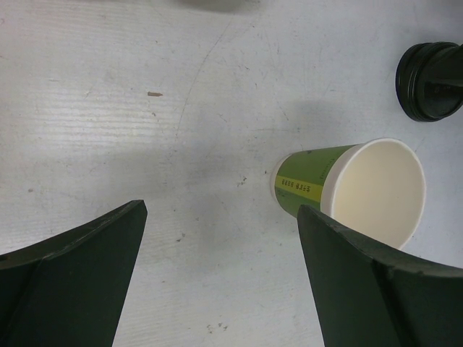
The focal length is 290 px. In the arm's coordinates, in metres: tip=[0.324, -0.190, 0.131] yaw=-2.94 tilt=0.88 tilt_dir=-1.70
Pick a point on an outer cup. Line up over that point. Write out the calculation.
Outer cup: at (369, 184)
Where the gripper would land: (179, 187)
Offset right in the picture ≈ 0.144 m
Offset up in the picture ≈ 0.005 m
Picture right, in the arm's axes = (cos(yaw), sin(yaw)) = (cos(-2.94), sin(-2.94)) = (-0.980, -0.200)
Picture up, in the arm's axes = (-sin(yaw), cos(yaw)) = (0.200, -0.980)
Move = offset right · picture right + offset up · picture up = 0.144 · (-0.980, -0.200) + 0.005 · (0.200, -0.980) = (-0.140, -0.034) m
New position = tip + move = (0.324, -0.190) + (-0.140, -0.034) = (0.184, -0.224) m
Distance to move = √((-0.140)² + (-0.034)²) = 0.144 m
Lined up before moving (within 0.02 m)? 0.144 ≥ 0.02, so no
